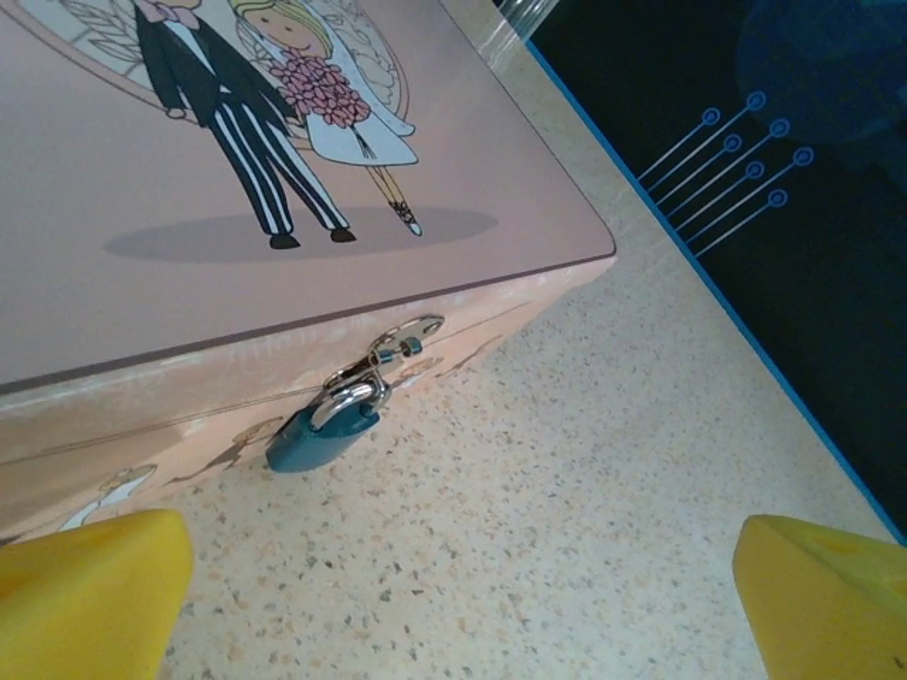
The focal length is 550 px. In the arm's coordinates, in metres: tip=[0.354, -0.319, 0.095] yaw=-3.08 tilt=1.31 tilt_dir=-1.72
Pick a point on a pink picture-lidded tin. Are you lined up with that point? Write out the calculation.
Pink picture-lidded tin: at (284, 298)
Spot straight below the gripper: (265, 647)
Error right in the image ≈ -0.040 m (as if seen from straight overhead; perspective puts the point's pixel right of the landing spot)
Error up in the image ≈ 0.033 m
Image right, in the arm's axes = (cos(yaw), sin(yaw)) = (cos(-3.08), sin(-3.08)) = (-0.998, -0.062)
Image up, in the arm's axes = (-sin(yaw), cos(yaw)) = (0.062, -0.998)
Move = error right × image right + error up × image up = -0.040 × (-0.998, -0.062) + 0.033 × (0.062, -0.998) = (0.042, -0.030) m
New position = tip + move = (0.354, -0.319) + (0.042, -0.030) = (0.396, -0.349) m
Distance to move = √(0.042² + (-0.030)²) = 0.052 m
Lined up (within 0.02 m)? 0.052 ≥ 0.02, so no
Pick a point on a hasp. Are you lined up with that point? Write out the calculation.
Hasp: at (397, 342)
Spot straight below the gripper: (265, 647)
Error right in the image ≈ -0.010 m (as if seen from straight overhead; perspective puts the point's pixel right of the landing spot)
Error up in the image ≈ 0.049 m
Image right, in the arm's axes = (cos(yaw), sin(yaw)) = (cos(-3.08), sin(-3.08)) = (-0.998, -0.062)
Image up, in the arm's axes = (-sin(yaw), cos(yaw)) = (0.062, -0.998)
Move = error right × image right + error up × image up = -0.010 × (-0.998, -0.062) + 0.049 × (0.062, -0.998) = (0.013, -0.048) m
New position = tip + move = (0.354, -0.319) + (0.013, -0.048) = (0.367, -0.367) m
Distance to move = √(0.013² + (-0.048)²) = 0.050 m
Lined up (within 0.02 m)? 0.050 ≥ 0.02, so no
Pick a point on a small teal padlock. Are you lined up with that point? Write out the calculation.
Small teal padlock: at (323, 431)
Spot straight below the gripper: (265, 647)
Error right in the image ≈ -0.010 m (as if seen from straight overhead; perspective puts the point's pixel right of the landing spot)
Error up in the image ≈ 0.042 m
Image right, in the arm's axes = (cos(yaw), sin(yaw)) = (cos(-3.08), sin(-3.08)) = (-0.998, -0.062)
Image up, in the arm's axes = (-sin(yaw), cos(yaw)) = (0.062, -0.998)
Move = error right × image right + error up × image up = -0.010 × (-0.998, -0.062) + 0.042 × (0.062, -0.998) = (0.013, -0.041) m
New position = tip + move = (0.354, -0.319) + (0.013, -0.041) = (0.367, -0.360) m
Distance to move = √(0.013² + (-0.041)²) = 0.043 m
Lined up (within 0.02 m)? 0.043 ≥ 0.02, so no
